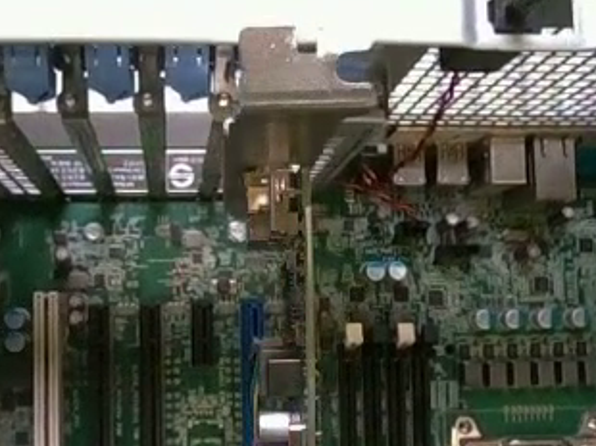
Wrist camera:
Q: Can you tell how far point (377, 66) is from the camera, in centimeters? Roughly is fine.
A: 21cm.
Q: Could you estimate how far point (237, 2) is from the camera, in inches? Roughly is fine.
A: 7in.
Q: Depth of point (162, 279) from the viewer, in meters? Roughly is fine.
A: 0.31m.
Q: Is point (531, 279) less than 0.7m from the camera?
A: Yes.
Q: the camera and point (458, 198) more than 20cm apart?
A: Yes.
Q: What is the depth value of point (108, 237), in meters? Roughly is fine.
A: 0.31m.
